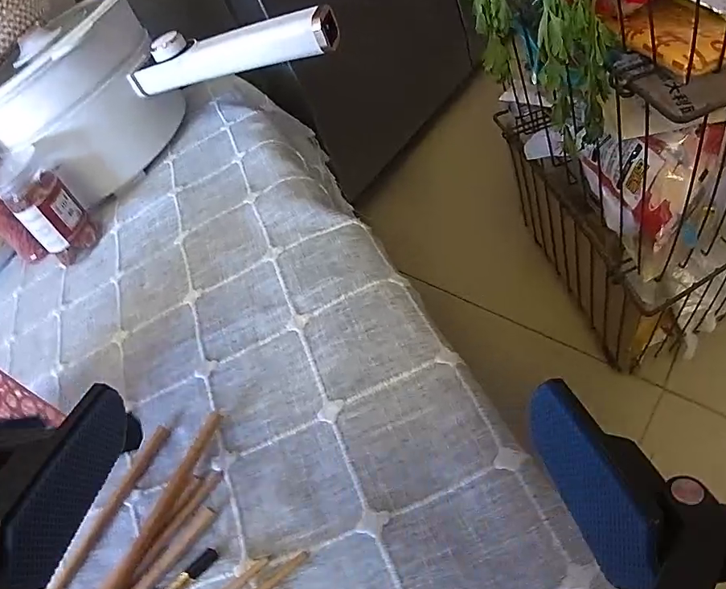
Operator: Distance of point (212,67) from the lens? Tell me briefly.
Robot: The depth is 40.6 cm.
Operator: Depth of point (4,235) from the viewer? Tell me briefly.
Robot: That's 44.1 cm.
Operator: Point (4,235) and point (294,306): distance? Tell me briefly.
Robot: I get 37.1 cm.
